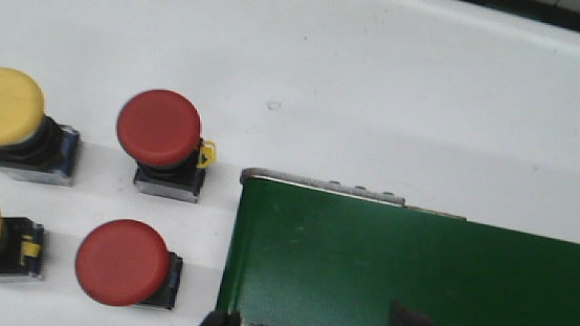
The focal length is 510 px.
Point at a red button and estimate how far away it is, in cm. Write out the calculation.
Position in the image: (124, 256)
Edges: (122, 220), (122, 305)
Size in pixels = 305 - 220 = 85 px
Actual size: about 3.6 cm
Distance from the camera = focal length * actual size / size in pixels = 510 * 3.6 / 85 = 21.6 cm
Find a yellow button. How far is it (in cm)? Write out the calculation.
Position in the image: (9, 99)
Edges: (9, 68), (9, 144)
Size in pixels = 144 - 68 = 76 px
Actual size: about 3.5 cm
Distance from the camera = focal length * actual size / size in pixels = 510 * 3.5 / 76 = 23.5 cm
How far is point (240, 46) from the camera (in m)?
0.34
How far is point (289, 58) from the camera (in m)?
0.34
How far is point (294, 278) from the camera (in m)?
0.24
